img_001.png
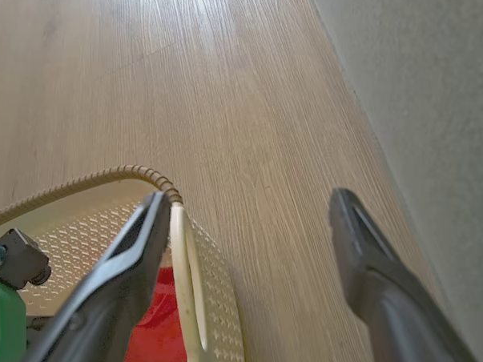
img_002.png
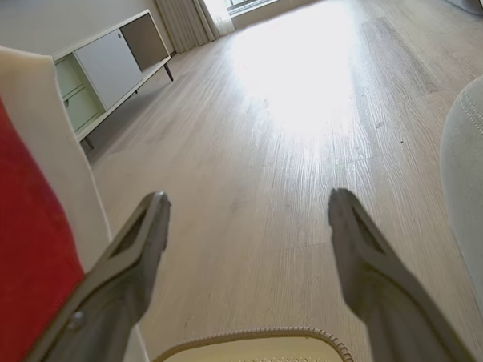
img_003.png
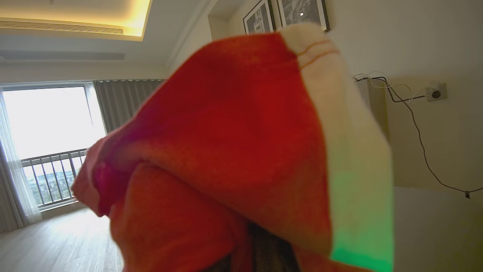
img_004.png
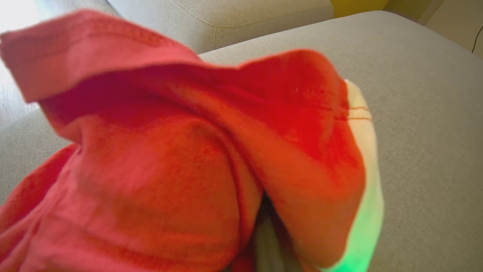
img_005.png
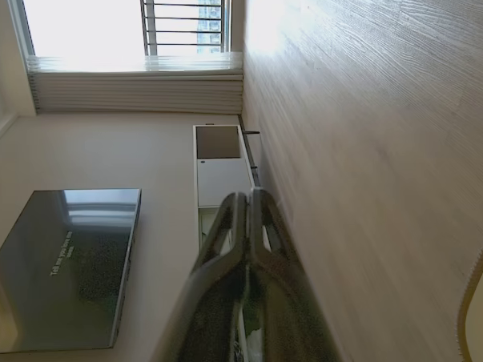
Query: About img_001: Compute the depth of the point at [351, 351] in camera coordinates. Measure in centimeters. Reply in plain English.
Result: The estimated depth of the point at [351, 351] from the camera is 35.7 cm.
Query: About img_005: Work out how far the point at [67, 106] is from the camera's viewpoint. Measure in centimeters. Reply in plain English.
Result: The camera sees the point at [67, 106] at a depth of 352.5 cm.
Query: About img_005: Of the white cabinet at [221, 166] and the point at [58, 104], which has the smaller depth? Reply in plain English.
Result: From the camera's viewpoint, the closer of the white cabinet at [221, 166] and the point at [58, 104] is the white cabinet at [221, 166].
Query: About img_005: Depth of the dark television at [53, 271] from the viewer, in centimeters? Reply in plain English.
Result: Seen from the camera, the dark television at [53, 271] lies at a depth of 210.1 cm.
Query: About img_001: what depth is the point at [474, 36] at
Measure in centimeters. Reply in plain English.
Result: The z-distance from the camera to the point at [474, 36] is 10.6 cm.
